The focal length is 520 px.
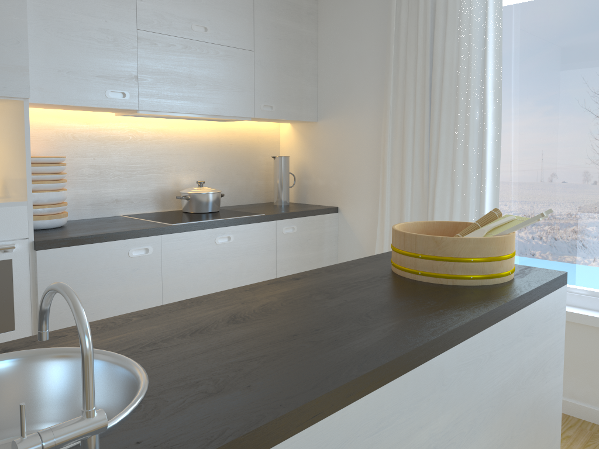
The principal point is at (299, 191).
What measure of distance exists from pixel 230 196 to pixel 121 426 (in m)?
3.00

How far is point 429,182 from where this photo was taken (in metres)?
3.00

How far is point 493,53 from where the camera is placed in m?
2.77

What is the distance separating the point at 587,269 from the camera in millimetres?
2626

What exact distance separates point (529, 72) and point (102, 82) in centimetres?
222

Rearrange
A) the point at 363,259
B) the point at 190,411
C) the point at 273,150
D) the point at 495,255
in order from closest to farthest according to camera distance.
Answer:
the point at 190,411 → the point at 495,255 → the point at 363,259 → the point at 273,150

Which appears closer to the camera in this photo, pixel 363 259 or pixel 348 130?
pixel 363 259

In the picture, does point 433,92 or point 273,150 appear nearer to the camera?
point 433,92

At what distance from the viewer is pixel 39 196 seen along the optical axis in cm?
249

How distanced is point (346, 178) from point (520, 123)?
1192mm

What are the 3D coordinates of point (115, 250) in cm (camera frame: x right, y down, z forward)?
(-87, 28, 246)

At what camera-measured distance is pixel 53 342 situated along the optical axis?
1023 millimetres

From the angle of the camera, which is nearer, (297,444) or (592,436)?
(297,444)

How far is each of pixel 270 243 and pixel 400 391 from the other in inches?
88.3

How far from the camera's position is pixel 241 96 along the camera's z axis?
3209 mm

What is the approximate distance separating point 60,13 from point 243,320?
1943 millimetres

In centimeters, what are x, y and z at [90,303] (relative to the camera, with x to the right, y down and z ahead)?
(-96, 52, 238)

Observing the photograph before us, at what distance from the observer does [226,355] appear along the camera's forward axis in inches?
37.8

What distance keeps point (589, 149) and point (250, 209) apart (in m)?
2.02

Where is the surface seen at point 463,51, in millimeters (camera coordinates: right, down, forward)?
(900, -772, 2838)

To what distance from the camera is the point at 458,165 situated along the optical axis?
2872 millimetres

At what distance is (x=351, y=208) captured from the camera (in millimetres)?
3546

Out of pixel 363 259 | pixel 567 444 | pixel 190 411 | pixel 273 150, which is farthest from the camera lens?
pixel 273 150
